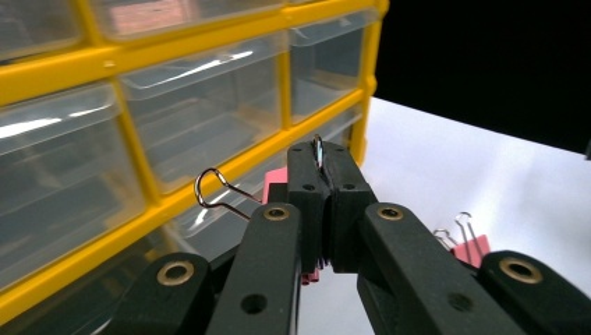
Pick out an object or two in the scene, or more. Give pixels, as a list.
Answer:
- pink clip (278,173)

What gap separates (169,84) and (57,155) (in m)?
0.061

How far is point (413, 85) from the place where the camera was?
1.240m

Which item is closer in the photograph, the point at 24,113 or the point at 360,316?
the point at 24,113

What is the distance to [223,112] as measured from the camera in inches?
8.05

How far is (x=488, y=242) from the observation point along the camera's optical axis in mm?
316

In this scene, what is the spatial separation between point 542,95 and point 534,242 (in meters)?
0.902

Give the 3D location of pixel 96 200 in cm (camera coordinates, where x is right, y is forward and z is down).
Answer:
(-10.6, 16.0, 1.7)

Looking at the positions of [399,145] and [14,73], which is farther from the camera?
[399,145]

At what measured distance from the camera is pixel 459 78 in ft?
3.678

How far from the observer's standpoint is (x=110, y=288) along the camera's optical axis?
193 mm

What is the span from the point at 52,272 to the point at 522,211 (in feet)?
1.434

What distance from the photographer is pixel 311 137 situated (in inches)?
11.41

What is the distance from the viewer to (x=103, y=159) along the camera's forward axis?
155 millimetres

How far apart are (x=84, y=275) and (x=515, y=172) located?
1.600 ft

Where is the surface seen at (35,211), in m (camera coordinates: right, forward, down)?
(-0.122, 0.141, 0.020)

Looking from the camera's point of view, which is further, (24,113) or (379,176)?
(379,176)

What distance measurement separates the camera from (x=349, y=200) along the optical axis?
0.084m
